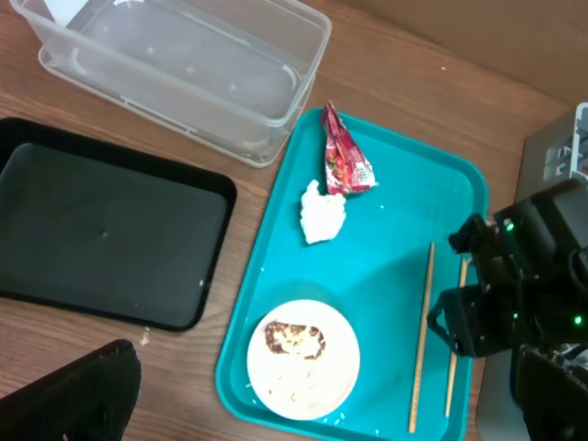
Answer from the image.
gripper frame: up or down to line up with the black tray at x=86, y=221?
down

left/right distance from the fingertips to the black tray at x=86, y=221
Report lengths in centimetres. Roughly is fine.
28 centimeters to the left

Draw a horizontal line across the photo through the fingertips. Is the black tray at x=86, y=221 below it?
no

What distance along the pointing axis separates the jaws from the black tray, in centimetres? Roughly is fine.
33 centimeters

